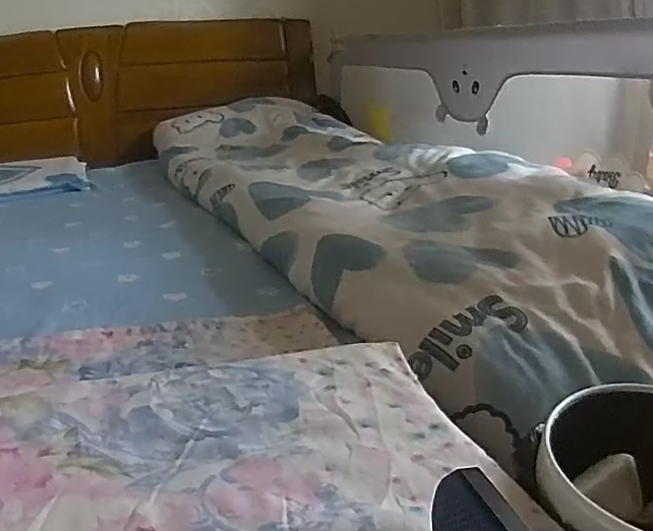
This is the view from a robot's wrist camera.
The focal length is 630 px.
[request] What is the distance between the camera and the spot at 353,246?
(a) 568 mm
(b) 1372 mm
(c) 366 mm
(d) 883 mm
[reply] d
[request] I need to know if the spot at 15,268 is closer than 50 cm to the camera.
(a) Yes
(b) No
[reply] b
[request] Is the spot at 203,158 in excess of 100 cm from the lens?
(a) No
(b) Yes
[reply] b
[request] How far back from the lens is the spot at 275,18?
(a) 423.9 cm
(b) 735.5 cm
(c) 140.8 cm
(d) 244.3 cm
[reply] d
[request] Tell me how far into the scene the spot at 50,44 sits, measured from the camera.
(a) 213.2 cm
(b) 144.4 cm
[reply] a
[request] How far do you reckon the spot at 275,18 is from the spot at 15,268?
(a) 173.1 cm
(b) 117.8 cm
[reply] a
